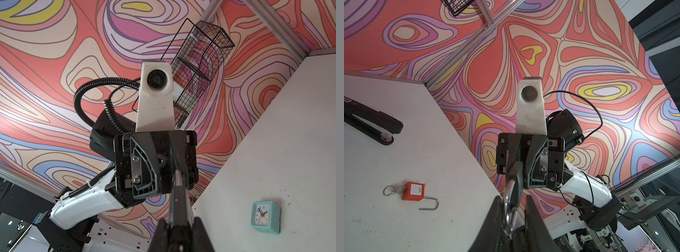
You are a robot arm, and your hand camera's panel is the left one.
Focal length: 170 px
[request] I'd like to know the width of the teal clock at column 265, row 217.
[reply] Around 6.4 cm
[request] camera to the teal clock at column 265, row 217 distance pls
[reply] Around 41.3 cm
[request] Depth of the dark padlock at column 179, row 210 from the viewer?
[reply] Around 9.1 cm
[request] how far apart the dark padlock at column 179, row 210 and the teal clock at column 265, row 217
[reply] Around 41.6 cm
